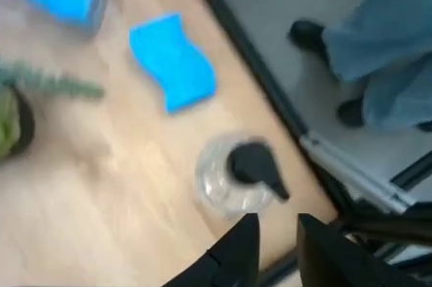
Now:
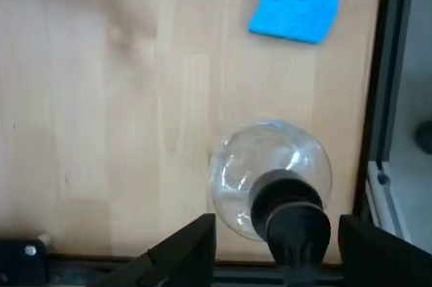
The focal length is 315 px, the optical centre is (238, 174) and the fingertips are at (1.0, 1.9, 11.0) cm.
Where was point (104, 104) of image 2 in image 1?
[102, 217]
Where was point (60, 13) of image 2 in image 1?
[39, 177]
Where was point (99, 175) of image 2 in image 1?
[129, 269]
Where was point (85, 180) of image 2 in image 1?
[120, 275]
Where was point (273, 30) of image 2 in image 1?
[181, 100]
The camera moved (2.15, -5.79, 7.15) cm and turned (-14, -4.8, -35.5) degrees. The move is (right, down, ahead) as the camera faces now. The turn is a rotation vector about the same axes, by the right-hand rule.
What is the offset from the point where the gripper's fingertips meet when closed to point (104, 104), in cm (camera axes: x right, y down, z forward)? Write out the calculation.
Same point in image 1: (102, 217)
Lens distortion: small
With the camera's turn undone = (102, 217) rotated by (14, 4.8, 35.5) degrees = (151, 65)
Shift in x = 151 - 104 = 47 px
Pixels from centre = 151 - 238 = -87 px
Depth = (focal length * move right - pixels from centre * move ahead) / shift = (315 * 2.15 - (-87) * 7.15) / 47 = (677.25 - (-622.05)) / 47 = 1299.3 / 47 = 27.6 cm
Right of the camera = (x - centre x) * depth / focal length = (104 - 238) * 27.6 / 315 = -11.7 cm
Down from the camera = (y - centre y) * depth / focal length = (104 - 174) * 27.6 / 315 = -6.1 cm
Offset = (right, down, depth) - fingertips = (-11.7, -6.1, 27.6) - (1.0, 1.9, 11.0) = (-12.7, -8.0, 16.6) cm
Would closing now pinch that exact spot? no
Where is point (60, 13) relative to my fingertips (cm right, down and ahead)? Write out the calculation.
Same point in image 1: (39, 177)
Lens distortion: small
With the camera's turn undone = (39, 177) rotated by (14, 4.8, 35.5) degrees = (119, -8)
Shift in x = 119 - 60 = 59 px
Pixels from centre = 119 - 238 = -119 px
Depth = (focal length * move right - pixels from centre * move ahead) / shift = (315 * 2.15 - (-119) * 7.15) / 59 = (677.25 - (-850.85)) / 59 = 1528.1 / 59 = 25.9 cm
Right of the camera ≈ -14.8 cm
Down from the camera ≈ -13.4 cm
Offset = (right, down, depth) - fingertips = (-14.8, -13.4, 25.9) - (1.0, 1.9, 11.0) = (-15.8, -15.3, 14.9) cm
Would closing now pinch that exact spot? no
